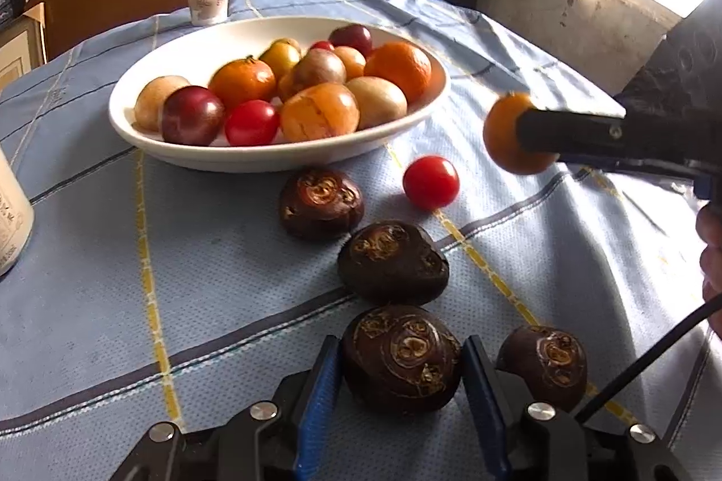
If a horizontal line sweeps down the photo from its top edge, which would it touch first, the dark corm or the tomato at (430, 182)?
The tomato

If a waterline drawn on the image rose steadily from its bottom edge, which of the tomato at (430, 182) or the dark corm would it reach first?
The dark corm

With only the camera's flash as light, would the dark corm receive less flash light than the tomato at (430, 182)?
No

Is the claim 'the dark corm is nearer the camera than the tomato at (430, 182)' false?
No

